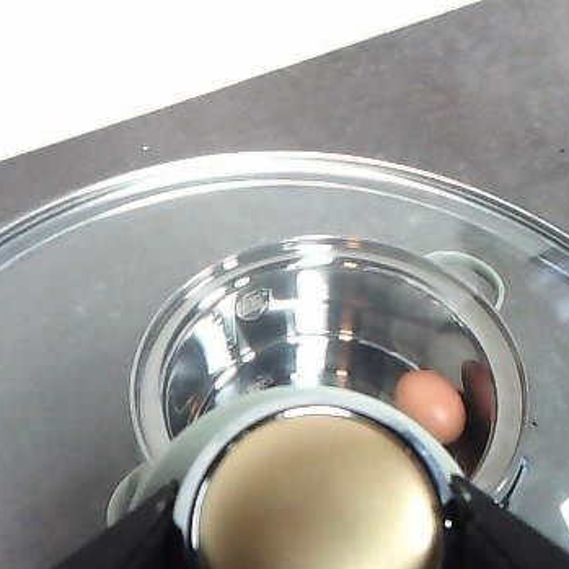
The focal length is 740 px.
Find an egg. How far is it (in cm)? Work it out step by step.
Pixel: (424, 393)
Endpoints: (401, 376), (464, 426)
Span in pixels = √((464 − 401)² + (426 − 376)²) = 80 px
Physical span ≈ 5.6 cm
Distance = focal length × physical span ÷ span in pixels = 740 × 5.6 ÷ 80 = 51.8 cm
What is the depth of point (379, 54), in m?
0.910
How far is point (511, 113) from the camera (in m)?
0.833
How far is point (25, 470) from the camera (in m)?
0.556
